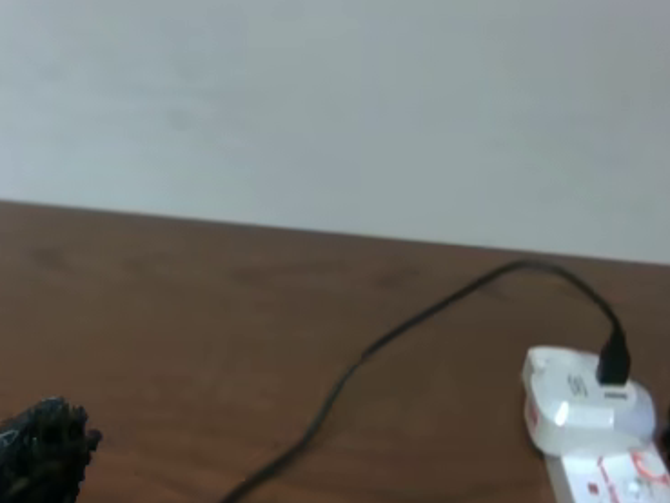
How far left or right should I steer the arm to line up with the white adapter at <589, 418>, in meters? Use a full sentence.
Measured sideways from the fingers, the position of the white adapter at <589, 418> is 0.130m to the right.
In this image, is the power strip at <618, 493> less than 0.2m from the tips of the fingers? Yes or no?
no
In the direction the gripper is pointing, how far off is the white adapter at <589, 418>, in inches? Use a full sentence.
Looking down the gripper's axis, the fingertips are behind the white adapter at <589, 418> by 7.2in.
